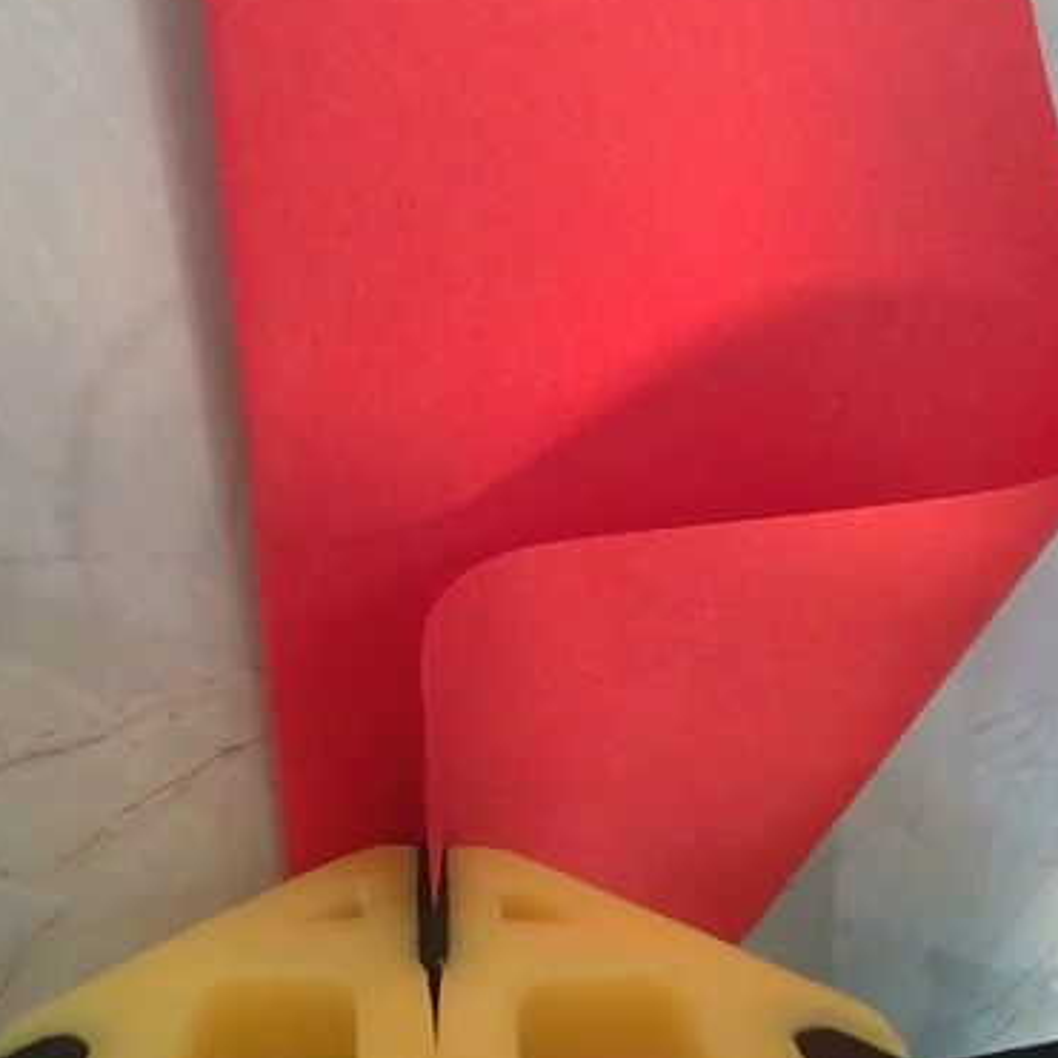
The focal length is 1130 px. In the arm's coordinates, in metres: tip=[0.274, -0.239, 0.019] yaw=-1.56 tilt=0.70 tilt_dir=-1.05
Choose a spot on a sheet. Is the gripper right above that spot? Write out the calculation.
Sheet: at (644, 258)
Where the gripper would land: (414, 896)
Gap right in the picture ≈ 0.023 m
Gap up in the picture ≈ 0.054 m
Picture right, in the arm's axes = (cos(yaw), sin(yaw)) = (cos(-1.56), sin(-1.56)) = (0.011, -1.000)
Picture up, in the arm's axes = (-sin(yaw), cos(yaw)) = (1.000, 0.011)
Move = gap right × picture right + gap up × picture up = 0.023 × (0.011, -1.000) + 0.054 × (1.000, 0.011) = (0.054, -0.022) m
Goal = tip + move = (0.274, -0.239) + (0.054, -0.022) = (0.328, -0.261) m
Distance to move = √(0.054² + (-0.022)²) = 0.058 m
Lined up (within 0.02 m)? 0.058 ≥ 0.02, so no
